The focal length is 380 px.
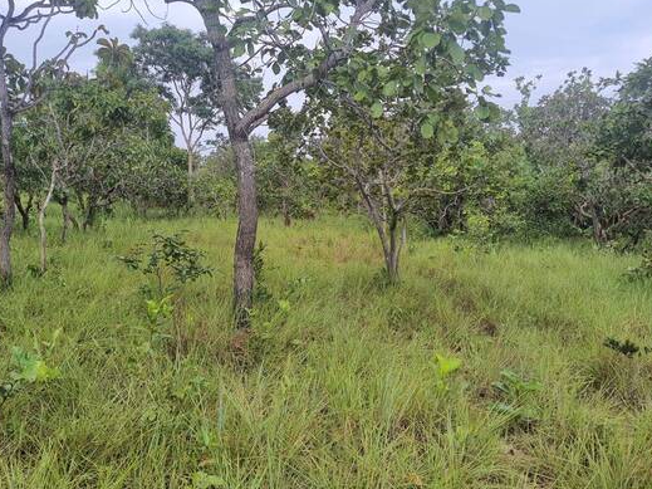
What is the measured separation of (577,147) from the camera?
8855mm

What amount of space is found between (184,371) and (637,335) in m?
3.46

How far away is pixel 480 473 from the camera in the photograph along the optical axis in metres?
1.63

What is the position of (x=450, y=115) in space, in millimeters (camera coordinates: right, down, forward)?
(753, -792, 2334)

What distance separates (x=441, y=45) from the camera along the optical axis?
6.29ft

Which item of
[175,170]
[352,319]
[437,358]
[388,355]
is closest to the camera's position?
[437,358]

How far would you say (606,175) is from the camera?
7.30 metres

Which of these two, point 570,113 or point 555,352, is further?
point 570,113

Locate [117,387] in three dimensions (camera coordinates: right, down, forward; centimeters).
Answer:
(-104, 71, 189)

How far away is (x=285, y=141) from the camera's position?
4.46 metres

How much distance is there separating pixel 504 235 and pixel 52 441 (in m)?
8.25

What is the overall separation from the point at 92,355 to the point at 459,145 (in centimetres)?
400

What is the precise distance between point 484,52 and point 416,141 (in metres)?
2.02

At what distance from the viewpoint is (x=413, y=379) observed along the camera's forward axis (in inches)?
86.1

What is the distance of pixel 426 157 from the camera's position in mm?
4313

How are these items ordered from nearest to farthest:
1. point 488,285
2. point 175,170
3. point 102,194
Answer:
point 488,285, point 102,194, point 175,170

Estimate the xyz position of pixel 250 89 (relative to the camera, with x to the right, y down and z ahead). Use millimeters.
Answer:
(-778, -1591, 3823)

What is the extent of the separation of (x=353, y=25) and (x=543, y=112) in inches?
442

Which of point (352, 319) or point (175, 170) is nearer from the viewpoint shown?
point (352, 319)

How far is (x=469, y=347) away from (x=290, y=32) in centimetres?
257

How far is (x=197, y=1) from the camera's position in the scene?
9.08 ft

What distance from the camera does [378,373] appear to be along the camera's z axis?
2.23m

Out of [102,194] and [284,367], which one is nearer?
[284,367]
